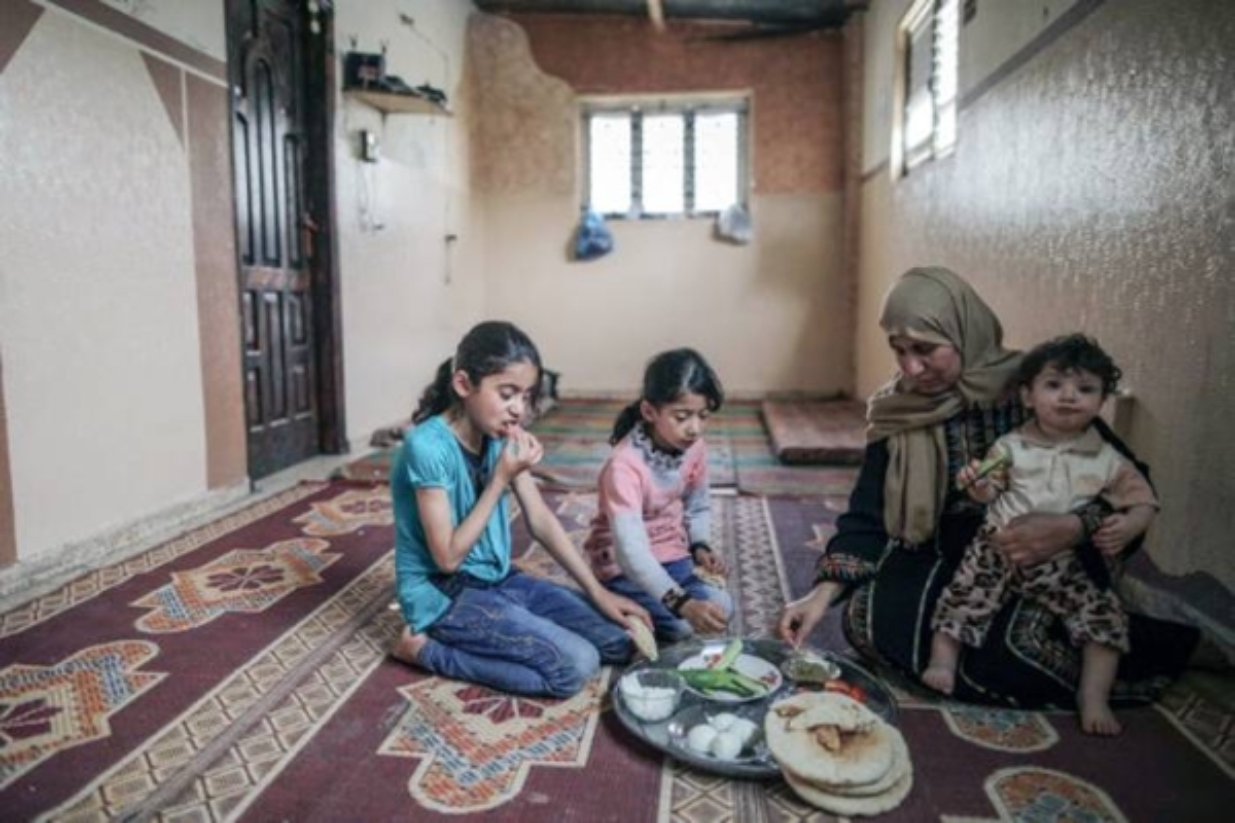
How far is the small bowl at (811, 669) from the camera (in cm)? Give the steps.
Edge pixels: (788, 654), (837, 679)
Physical size: about 11.1 cm
Apparent size = sqrt((837 - 788)^2 + (679 - 654)^2) = 55 px
Focal length: about 870 px
Depth = focal length * physical size / apparent size = 870 * 11.1 / 55 = 175.6 cm
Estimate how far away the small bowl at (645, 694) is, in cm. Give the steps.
Edge pixels: (614, 689), (684, 689)
Physical size: about 13.1 cm
Apparent size = 684 - 614 = 70 px
Depth = focal length * physical size / apparent size = 870 * 13.1 / 70 = 162.8 cm
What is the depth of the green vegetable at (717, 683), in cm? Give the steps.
Edge pixels: (680, 674), (765, 686)
Physical size: about 16.9 cm
Apparent size = sqrt((765 - 680)^2 + (686 - 674)^2) = 86 px
Depth = focal length * physical size / apparent size = 870 * 16.9 / 86 = 171.0 cm
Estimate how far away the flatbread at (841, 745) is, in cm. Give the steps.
Edge pixels: (765, 736), (900, 737)
Physical size: about 22.0 cm
Apparent size = sqrt((900 - 765)^2 + (737 - 736)^2) = 135 px
Depth = focal length * physical size / apparent size = 870 * 22.0 / 135 = 141.8 cm
